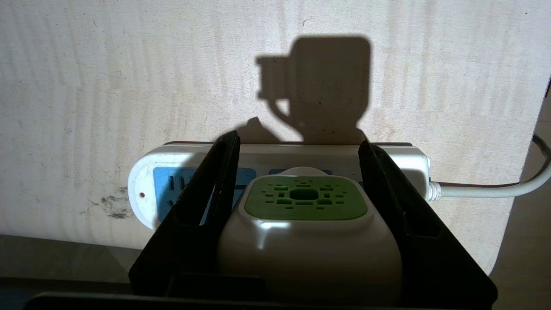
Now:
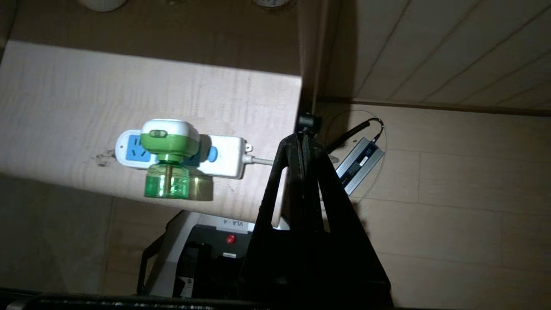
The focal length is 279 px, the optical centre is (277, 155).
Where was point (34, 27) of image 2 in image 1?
out of view
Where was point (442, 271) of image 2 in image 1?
hidden
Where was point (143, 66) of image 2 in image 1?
out of view
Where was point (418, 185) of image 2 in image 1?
hidden
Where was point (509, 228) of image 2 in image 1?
out of view
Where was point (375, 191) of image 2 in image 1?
hidden
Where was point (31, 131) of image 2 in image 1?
out of view
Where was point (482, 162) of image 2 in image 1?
out of view
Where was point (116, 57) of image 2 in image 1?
out of view
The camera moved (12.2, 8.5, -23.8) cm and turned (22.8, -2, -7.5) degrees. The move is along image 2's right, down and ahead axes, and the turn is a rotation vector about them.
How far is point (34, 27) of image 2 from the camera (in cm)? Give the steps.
Same point in image 1: out of view, so can't triangulate
Depth ≈ 44.8 cm
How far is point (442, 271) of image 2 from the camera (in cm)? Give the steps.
Same point in image 1: hidden, so can't triangulate
Depth ≈ 108.7 cm
